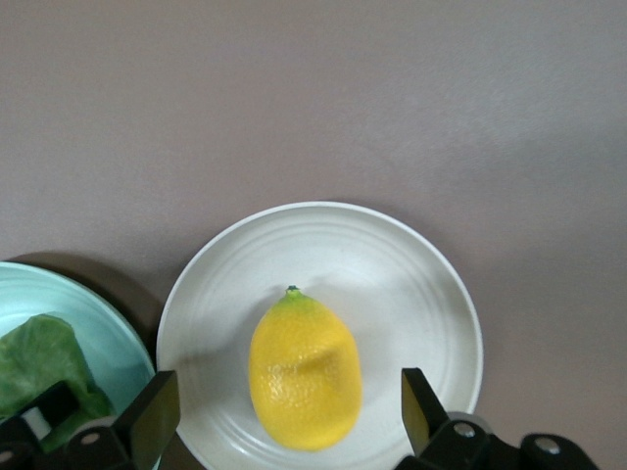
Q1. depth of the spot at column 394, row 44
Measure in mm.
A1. 229

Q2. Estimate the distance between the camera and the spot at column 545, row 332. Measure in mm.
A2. 245

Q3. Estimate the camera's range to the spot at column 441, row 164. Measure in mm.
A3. 236

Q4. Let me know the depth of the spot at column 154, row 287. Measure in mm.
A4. 246

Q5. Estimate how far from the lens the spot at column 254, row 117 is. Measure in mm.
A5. 235

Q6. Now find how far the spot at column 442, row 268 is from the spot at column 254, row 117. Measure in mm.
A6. 147

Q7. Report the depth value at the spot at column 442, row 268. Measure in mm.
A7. 223

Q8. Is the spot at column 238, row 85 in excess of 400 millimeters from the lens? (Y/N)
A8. N.

